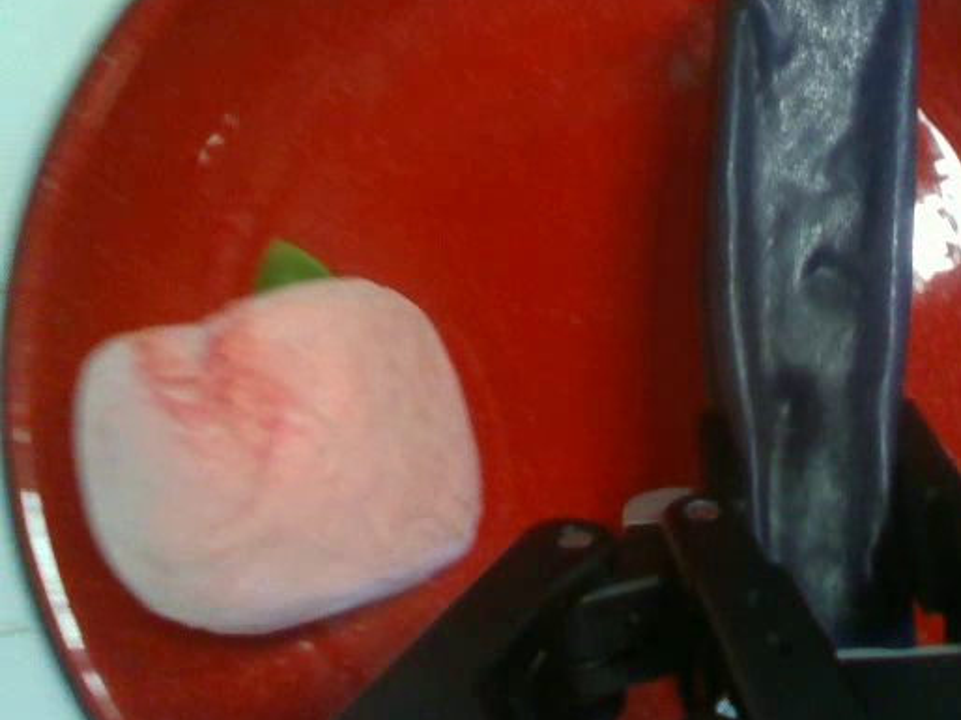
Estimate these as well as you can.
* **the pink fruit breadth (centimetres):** 6.9
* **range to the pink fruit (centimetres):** 18.4
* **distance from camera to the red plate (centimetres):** 25.7
